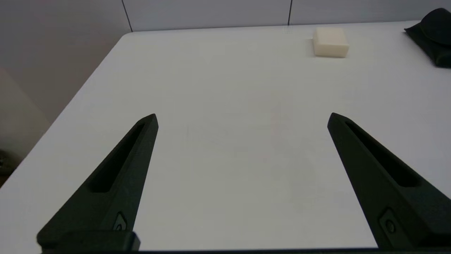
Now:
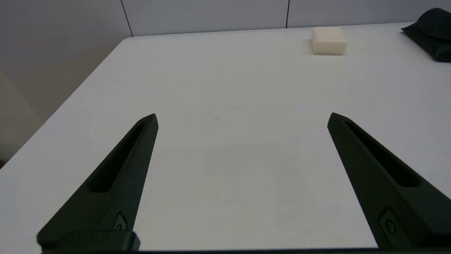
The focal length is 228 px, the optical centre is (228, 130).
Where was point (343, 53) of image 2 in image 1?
[345, 55]
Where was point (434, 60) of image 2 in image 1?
[435, 65]
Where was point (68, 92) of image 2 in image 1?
[68, 87]
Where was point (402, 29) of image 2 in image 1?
[405, 30]
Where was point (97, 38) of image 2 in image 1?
[97, 34]
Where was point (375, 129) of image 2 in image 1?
hidden
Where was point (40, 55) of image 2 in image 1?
[39, 49]
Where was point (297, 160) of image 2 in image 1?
[297, 171]
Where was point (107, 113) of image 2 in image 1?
[111, 119]
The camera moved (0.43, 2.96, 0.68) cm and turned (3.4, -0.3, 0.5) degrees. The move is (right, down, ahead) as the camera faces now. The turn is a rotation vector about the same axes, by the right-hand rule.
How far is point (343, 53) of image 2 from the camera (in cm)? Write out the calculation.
Match in image 1: (345, 55)
Lens distortion: small
Corrected for the turn = (345, 55) rotated by (-3.4, 0.3, -0.5) degrees = (344, 69)
Disparity in y = 69 - 53 = 16 px
Pixels from centre = 69 - 130 = -61 px
Depth = (focal length * move down - pixels from centre * move ahead) / disparity = (228 * 2.96 - (-61) * 0.68) / 16 = (674.88 - (-41.48)) / 16 = 716.36 / 16 = 44.8 cm
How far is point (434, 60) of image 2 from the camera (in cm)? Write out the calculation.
Match in image 1: (435, 65)
Lens distortion: small
Corrected for the turn = (435, 65) rotated by (-3.4, 0.3, -0.5) degrees = (434, 77)
Disparity in y = 77 - 60 = 17 px
Pixels from centre = 77 - 130 = -53 px
Depth = (focal length * move down - pixels from centre * move ahead) / disparity = (228 * 2.96 - (-53) * 0.68) / 17 = (674.88 - (-36.04)) / 17 = 710.92 / 17 = 41.8 cm
